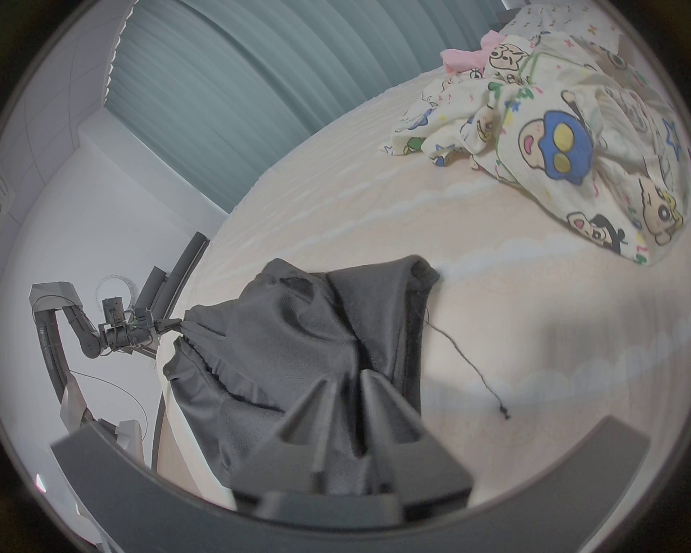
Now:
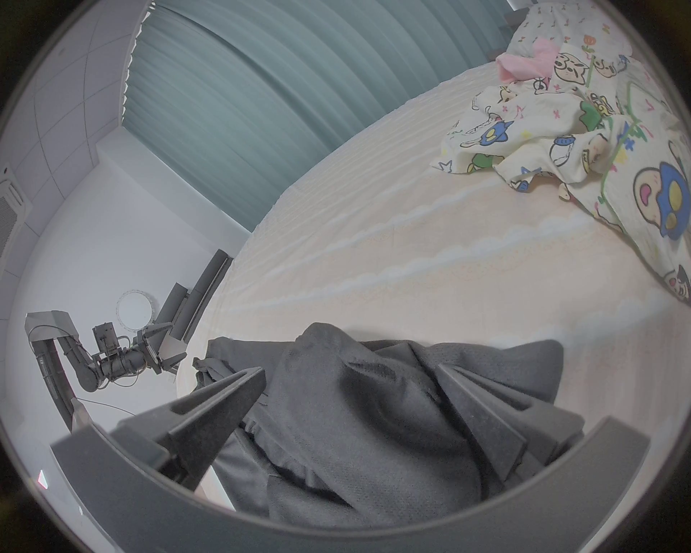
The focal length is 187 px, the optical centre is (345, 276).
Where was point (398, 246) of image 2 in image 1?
[339, 213]
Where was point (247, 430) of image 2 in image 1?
[214, 372]
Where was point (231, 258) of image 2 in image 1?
[209, 240]
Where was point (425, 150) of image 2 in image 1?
[381, 137]
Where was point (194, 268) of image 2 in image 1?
[173, 251]
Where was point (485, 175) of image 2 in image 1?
[417, 155]
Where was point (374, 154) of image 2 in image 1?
[343, 140]
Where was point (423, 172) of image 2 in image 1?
[373, 155]
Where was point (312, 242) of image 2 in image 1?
[279, 216]
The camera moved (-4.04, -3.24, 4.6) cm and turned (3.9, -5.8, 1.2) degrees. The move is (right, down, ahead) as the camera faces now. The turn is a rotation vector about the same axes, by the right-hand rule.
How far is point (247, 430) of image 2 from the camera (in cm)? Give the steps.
In image 1: (214, 372)
Lens distortion: too large to triangulate
Estimated depth ≈ 16.3 cm
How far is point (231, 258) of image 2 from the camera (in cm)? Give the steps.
In image 1: (209, 240)
Lens distortion: too large to triangulate
Estimated depth ≈ 213.5 cm
